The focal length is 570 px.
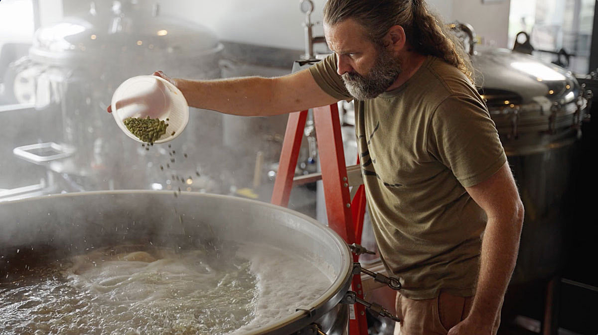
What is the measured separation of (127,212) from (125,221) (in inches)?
1.5

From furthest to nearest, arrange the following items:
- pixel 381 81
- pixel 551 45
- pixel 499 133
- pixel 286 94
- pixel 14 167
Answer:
1. pixel 551 45
2. pixel 14 167
3. pixel 499 133
4. pixel 286 94
5. pixel 381 81

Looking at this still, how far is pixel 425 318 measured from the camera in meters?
1.70

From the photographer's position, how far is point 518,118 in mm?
2615

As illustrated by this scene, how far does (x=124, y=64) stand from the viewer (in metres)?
3.41

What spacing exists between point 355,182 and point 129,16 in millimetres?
2196

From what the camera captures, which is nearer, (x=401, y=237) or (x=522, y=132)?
(x=401, y=237)

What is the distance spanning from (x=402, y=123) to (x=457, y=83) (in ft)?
0.60

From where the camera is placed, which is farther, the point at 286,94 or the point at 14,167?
the point at 14,167

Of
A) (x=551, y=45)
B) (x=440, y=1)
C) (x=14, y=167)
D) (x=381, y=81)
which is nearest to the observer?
(x=381, y=81)

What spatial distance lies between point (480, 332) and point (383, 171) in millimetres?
506

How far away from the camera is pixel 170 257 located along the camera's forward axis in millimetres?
2027

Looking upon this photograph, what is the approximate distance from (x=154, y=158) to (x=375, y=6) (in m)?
2.60

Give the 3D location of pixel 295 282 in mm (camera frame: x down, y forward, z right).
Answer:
(360, 1786, -12)

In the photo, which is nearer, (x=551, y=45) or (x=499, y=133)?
(x=499, y=133)

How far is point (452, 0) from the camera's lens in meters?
3.61

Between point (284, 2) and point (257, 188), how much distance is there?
155 centimetres

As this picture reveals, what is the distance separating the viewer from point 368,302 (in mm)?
1545

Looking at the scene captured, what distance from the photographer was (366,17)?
147 cm

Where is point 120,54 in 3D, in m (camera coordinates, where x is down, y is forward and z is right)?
(-0.67, 3.41, -1.06)

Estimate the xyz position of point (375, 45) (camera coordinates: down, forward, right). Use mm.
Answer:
(-320, 1498, 202)

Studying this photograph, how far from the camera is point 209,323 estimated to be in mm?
1545

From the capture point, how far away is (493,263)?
56.4 inches
